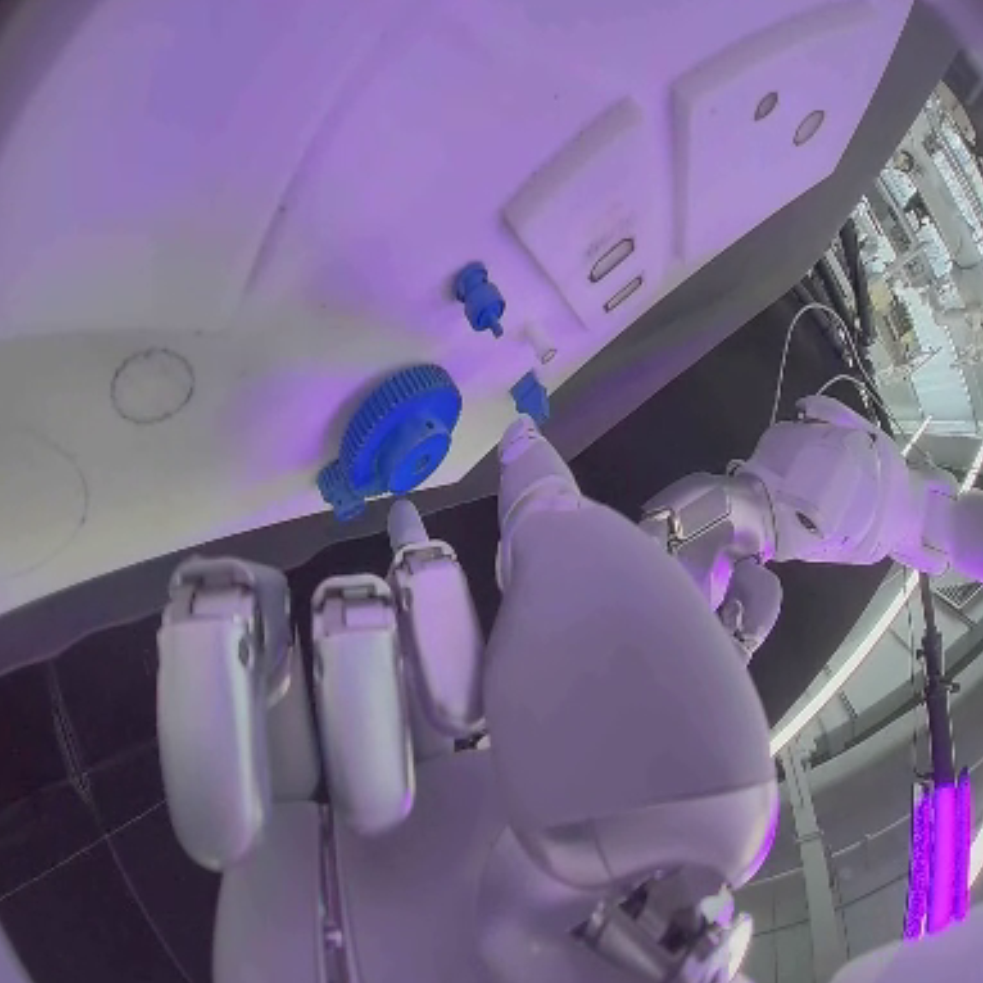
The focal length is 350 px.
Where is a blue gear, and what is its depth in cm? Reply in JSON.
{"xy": [396, 437], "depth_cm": 13.8}
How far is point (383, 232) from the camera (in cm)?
7.4
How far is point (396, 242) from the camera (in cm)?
8.0
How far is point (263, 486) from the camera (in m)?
0.132
